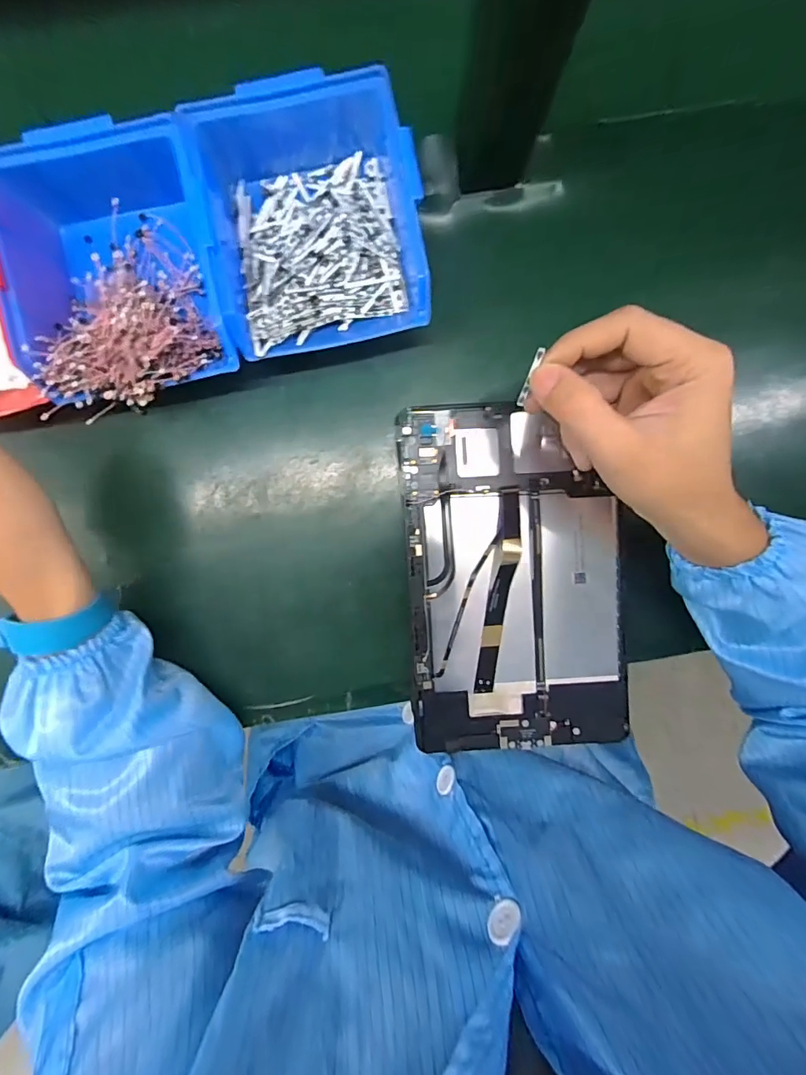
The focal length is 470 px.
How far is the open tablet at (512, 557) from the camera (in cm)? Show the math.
Opposite edges: (503, 402), (523, 749)
Physical span ≈ 23.9 cm
Apparent span = √((523 - 503)² + (749 - 402)²) = 348 px
Depth = focal length × physical span / apparent span = 470 × 23.9 / 348 = 32.3 cm
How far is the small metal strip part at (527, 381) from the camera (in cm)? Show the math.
Opposite edges: (542, 347), (519, 407)
Physical span ≈ 3.4 cm
Apparent span = √((542 - 519)² + (407 - 347)²) = 64 px
Depth = focal length × physical span / apparent span = 470 × 3.4 / 64 = 25.0 cm
